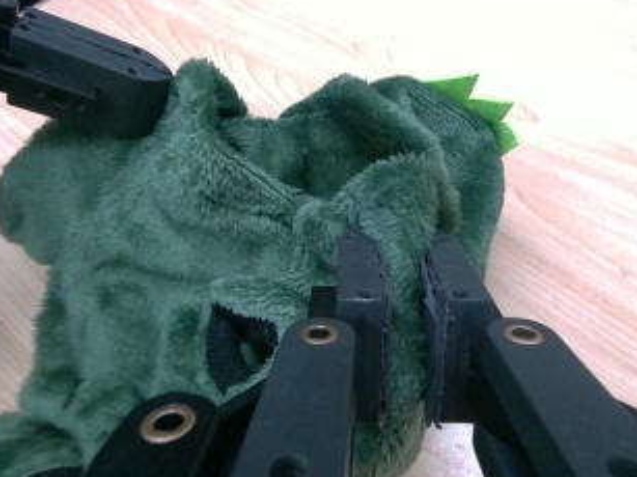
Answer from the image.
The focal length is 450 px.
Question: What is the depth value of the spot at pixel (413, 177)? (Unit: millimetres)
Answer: 98 mm

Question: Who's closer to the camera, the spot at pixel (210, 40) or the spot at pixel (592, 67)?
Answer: The spot at pixel (592, 67)

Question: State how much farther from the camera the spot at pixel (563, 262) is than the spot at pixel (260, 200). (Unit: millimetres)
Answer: 61 mm

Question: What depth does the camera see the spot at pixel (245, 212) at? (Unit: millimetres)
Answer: 123 mm

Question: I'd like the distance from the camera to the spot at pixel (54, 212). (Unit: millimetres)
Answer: 159 mm

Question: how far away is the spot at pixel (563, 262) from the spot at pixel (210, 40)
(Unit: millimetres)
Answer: 279 mm

